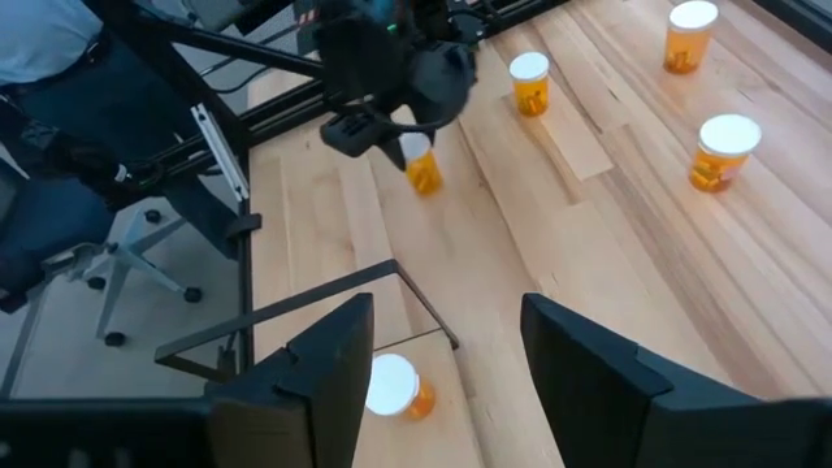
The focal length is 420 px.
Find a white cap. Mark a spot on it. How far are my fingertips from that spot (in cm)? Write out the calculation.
Where the fingertips would meet: pixel (453, 309), depth ≈ 10.9 cm
White cap: pixel (394, 377), depth ≈ 31.8 cm
Ahead = object depth - fingertip depth = 31.8 - 10.9 = 20.9 cm
Right of the fingertips ≈ -2.4 cm
Down from the fingertips ≈ 8.7 cm
Distance = √(ahead² + right² + down²) = √(20.9² + (-2.4)² + 8.7²) = 22.8 cm
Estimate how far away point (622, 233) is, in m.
0.43
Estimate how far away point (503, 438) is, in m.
0.37
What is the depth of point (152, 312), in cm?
171.7
